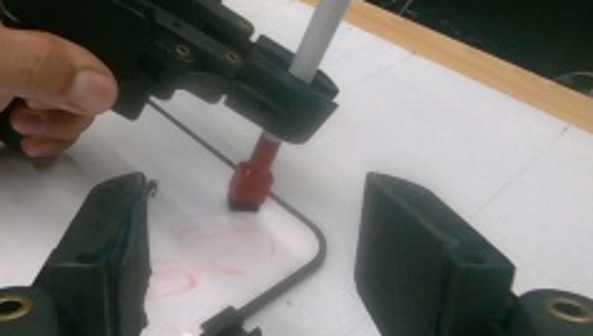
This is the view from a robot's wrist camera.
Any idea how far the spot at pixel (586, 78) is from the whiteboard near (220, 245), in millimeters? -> 1629 millimeters
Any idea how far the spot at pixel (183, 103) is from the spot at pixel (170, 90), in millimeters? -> 145 millimeters
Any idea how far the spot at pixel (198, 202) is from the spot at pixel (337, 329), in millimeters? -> 91 millimeters
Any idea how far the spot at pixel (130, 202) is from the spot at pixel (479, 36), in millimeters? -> 1955 millimeters
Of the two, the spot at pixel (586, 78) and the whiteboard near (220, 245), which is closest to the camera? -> The whiteboard near (220, 245)
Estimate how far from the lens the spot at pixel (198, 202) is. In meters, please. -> 0.264 meters
